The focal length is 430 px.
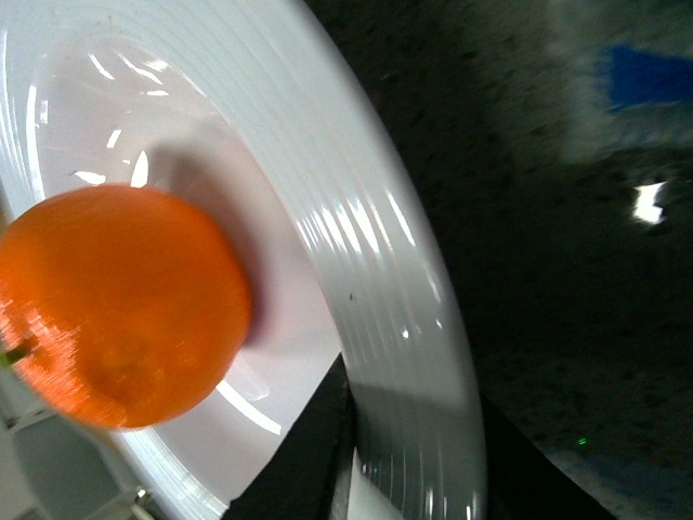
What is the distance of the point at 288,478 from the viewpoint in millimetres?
63

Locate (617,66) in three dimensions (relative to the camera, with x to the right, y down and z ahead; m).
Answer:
(0.038, -0.028, 0.061)

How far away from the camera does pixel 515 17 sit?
0.223 feet

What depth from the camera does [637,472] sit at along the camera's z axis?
8.6 centimetres

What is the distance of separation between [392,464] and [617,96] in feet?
0.23

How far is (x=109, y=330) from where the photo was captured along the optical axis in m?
0.10

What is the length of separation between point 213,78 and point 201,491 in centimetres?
16.7

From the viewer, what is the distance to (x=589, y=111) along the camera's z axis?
0.215 feet

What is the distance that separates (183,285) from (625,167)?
10.3 centimetres

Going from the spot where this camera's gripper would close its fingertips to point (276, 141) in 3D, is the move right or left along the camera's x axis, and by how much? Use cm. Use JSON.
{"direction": "left", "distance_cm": 1.9}

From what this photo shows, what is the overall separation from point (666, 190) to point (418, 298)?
0.04 metres

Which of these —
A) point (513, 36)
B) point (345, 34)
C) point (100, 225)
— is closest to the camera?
point (513, 36)

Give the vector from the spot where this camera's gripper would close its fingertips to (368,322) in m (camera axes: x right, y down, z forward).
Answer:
(-0.004, -0.013, -0.029)

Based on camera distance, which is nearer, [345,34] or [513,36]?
[513,36]

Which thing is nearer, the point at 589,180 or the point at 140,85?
the point at 589,180

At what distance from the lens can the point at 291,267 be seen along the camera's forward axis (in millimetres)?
121

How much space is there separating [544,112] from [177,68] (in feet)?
0.21

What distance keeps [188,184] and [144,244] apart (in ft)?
0.10

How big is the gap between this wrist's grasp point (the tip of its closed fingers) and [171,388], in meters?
0.06

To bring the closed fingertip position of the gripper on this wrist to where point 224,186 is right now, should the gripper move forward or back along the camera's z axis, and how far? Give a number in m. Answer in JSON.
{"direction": "forward", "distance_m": 0.027}

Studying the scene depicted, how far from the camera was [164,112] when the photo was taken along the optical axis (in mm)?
126

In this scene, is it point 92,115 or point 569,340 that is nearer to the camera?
point 569,340

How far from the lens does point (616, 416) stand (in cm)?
8.5

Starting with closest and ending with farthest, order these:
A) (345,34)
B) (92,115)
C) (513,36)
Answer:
(513,36) → (345,34) → (92,115)

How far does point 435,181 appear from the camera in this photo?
0.09 meters

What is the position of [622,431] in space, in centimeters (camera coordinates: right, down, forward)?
(5.5, 3.3, 8.5)

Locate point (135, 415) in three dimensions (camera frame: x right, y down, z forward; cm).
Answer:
(-5.5, 3.9, 11.3)
